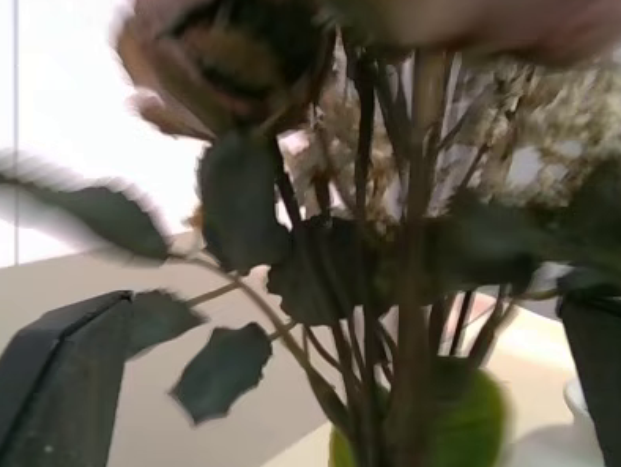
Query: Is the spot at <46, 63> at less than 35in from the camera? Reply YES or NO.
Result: YES.
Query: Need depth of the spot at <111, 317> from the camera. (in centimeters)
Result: I'd estimate 9.0cm.
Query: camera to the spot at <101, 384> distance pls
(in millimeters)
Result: Close to 84mm.
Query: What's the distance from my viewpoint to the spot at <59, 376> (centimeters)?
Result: About 6.9cm from the camera.
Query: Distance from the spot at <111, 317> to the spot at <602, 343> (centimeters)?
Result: Best guess: 7.3cm.
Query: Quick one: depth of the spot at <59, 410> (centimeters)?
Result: 6.8cm.
